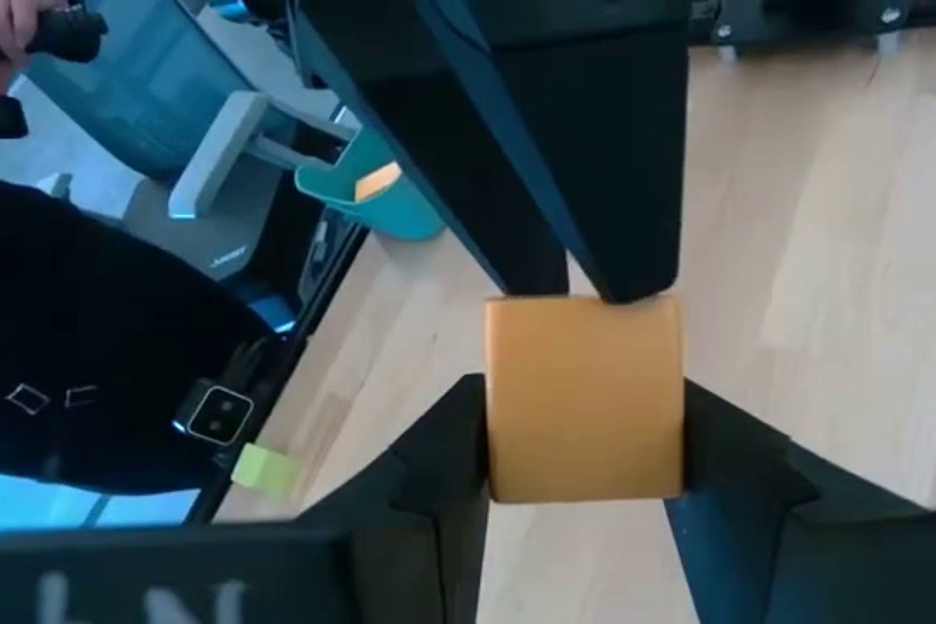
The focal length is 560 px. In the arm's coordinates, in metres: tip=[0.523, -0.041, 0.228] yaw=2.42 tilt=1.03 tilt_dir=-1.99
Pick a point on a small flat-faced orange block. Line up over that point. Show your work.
Small flat-faced orange block: at (585, 356)
Going straight down, the gripper lands at: (574, 404)
Offset right in the picture ≈ 0.011 m
Offset up in the picture ≈ -0.004 m
Picture right, in the arm's axes = (cos(yaw), sin(yaw)) = (cos(2.42), sin(2.42)) = (-0.751, 0.661)
Picture up, in the arm's axes = (-sin(yaw), cos(yaw)) = (-0.661, -0.751)
Move = offset right × picture right + offset up × picture up = 0.011 × (-0.751, 0.661) + (-0.004) × (-0.661, -0.751) = (-0.006, 0.010) m
Goal = tip + move = (0.523, -0.041) + (-0.006, 0.010) = (0.517, -0.031) m
Length of the move = √((-0.006)² + 0.010²) = 0.012 m
Lined up to begin with (within 0.02 m)? 0.012 < 0.02, so yes
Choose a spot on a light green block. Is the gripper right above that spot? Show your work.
Light green block: at (266, 470)
Going straight down, the gripper lands at: (574, 404)
Offset right in the picture ≈ -0.334 m
Offset up in the picture ≈ 0.095 m (measured parallel to the ground, though from here the point appears below the landing spot)
Picture right, in the arm's axes = (cos(yaw), sin(yaw)) = (cos(2.42), sin(2.42)) = (-0.751, 0.661)
Picture up, in the arm's axes = (-sin(yaw), cos(yaw)) = (-0.661, -0.751)
Move = offset right × picture right + offset up × picture up = -0.334 × (-0.751, 0.661) + 0.095 × (-0.661, -0.751) = (0.188, -0.292) m
Goal = tip + move = (0.523, -0.041) + (0.188, -0.292) = (0.711, -0.333) m
Length of the move = √(0.188² + (-0.292)²) = 0.347 m
Lined up (within 0.02 m)? 0.347 ≥ 0.02, so no
